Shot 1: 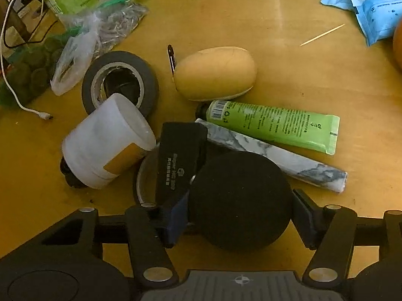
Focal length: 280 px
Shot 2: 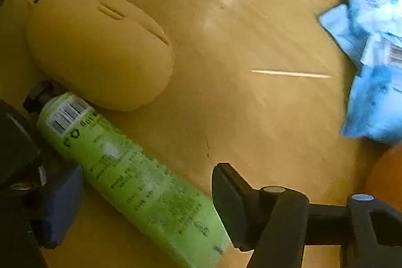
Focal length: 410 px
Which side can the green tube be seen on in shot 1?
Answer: right
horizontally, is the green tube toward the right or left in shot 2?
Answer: left
